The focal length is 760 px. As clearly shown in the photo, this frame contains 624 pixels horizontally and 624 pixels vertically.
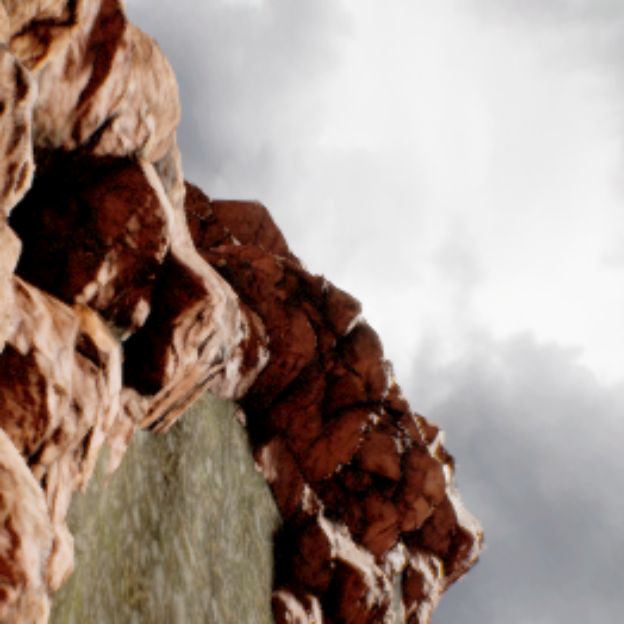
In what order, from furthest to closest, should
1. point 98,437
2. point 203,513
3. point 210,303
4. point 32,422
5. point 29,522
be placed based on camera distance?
point 203,513 → point 210,303 → point 98,437 → point 32,422 → point 29,522

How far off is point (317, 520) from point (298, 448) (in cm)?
519

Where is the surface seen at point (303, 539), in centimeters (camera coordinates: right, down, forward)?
(-77, 1524, 4981)

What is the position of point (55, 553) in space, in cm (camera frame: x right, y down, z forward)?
(-680, 639, 1908)

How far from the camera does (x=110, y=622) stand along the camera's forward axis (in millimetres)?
24341

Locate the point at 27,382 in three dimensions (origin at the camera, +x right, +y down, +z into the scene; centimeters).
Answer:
(-713, 177, 1824)

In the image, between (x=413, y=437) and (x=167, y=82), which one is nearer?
(x=167, y=82)

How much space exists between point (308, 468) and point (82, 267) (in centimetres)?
3253

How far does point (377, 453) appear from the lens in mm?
63187

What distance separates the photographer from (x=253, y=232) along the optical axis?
69871 mm

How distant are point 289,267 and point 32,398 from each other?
35643 mm

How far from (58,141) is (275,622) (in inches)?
1249

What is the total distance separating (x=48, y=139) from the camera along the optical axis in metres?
22.4

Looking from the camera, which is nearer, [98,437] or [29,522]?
[29,522]

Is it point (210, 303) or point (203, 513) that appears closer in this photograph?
point (210, 303)

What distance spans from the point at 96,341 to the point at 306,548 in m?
31.4

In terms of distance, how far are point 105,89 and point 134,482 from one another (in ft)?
46.6

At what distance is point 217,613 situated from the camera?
34.5 m

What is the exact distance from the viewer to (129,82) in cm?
2396

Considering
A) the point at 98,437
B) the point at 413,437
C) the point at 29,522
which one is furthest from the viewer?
the point at 413,437

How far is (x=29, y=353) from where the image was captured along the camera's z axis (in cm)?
1835

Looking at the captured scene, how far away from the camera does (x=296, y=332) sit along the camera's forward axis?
5029 centimetres

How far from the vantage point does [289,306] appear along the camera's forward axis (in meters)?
51.5
